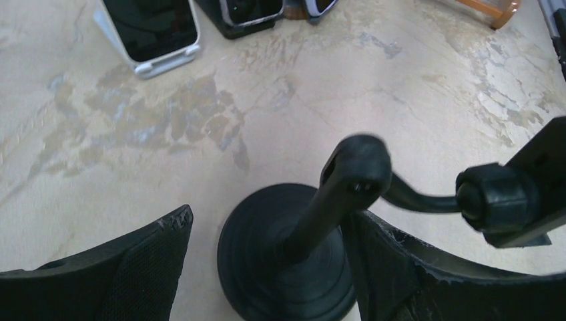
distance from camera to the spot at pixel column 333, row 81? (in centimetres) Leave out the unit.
32.1
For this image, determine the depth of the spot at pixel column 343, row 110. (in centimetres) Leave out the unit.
30.2
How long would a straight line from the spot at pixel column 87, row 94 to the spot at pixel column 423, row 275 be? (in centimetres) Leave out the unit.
30.6
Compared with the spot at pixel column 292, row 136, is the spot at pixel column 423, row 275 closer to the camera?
yes
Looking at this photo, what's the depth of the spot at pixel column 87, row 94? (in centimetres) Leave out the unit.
26.4
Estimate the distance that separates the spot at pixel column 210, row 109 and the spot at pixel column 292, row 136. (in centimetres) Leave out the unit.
8.4
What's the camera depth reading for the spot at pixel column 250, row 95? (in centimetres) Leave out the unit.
29.2
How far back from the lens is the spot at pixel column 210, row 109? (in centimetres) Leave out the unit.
27.7
